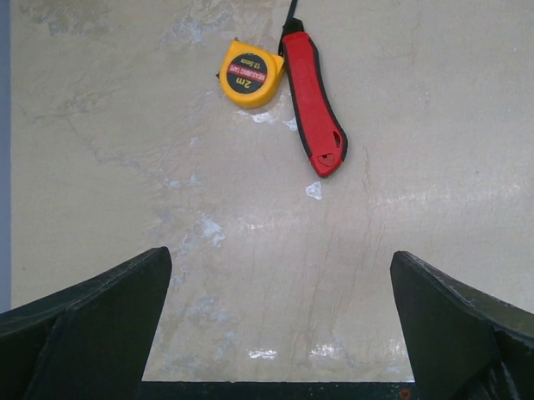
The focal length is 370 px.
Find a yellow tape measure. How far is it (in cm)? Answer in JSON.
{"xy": [251, 70], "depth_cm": 35.4}
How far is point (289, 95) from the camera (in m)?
0.37
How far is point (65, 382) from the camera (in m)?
0.08
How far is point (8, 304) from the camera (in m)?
0.40
